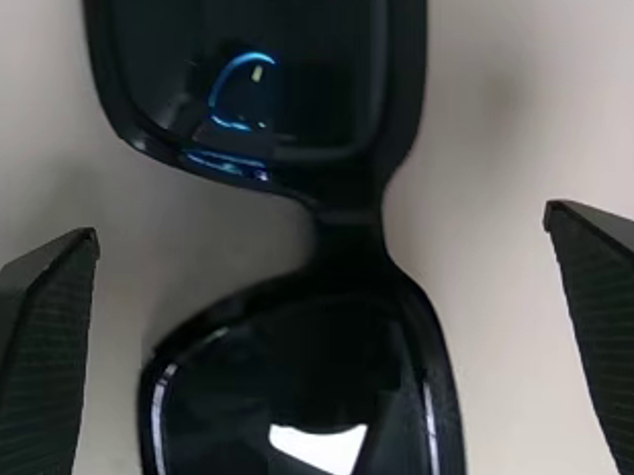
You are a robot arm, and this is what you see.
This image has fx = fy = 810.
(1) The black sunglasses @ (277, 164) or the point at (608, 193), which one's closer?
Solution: the black sunglasses @ (277, 164)
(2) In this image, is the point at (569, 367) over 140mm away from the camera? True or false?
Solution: true
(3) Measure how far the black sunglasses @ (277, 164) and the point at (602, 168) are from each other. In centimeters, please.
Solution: 8.5cm
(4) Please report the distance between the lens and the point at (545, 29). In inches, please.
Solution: 6.7in
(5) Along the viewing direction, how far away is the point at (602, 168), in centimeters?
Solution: 18.1cm
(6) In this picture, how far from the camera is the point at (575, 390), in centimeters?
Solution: 18.4cm
